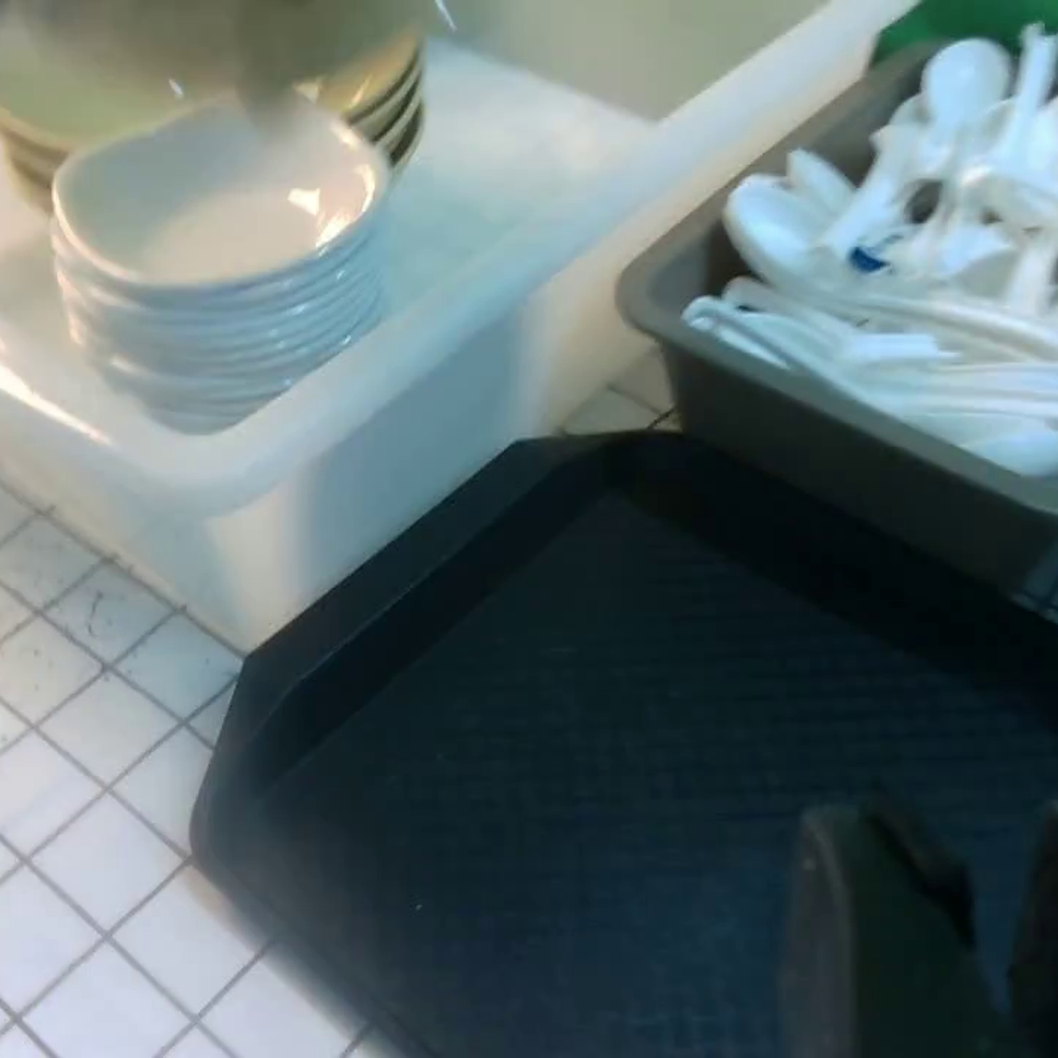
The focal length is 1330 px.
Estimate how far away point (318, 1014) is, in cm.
46.3
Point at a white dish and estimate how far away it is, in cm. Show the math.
Location: (202, 207)
Edges: (63, 237), (385, 157)
Size in the image = sqrt((385 - 63)**2 + (237 - 157)**2) = 332 px
Real size ~ 13.0 cm
Distance from the camera = focal length * real size / size in the image = 1330 * 13.0 / 332 = 52.1 cm
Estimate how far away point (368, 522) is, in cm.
54.3
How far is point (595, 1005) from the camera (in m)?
0.461
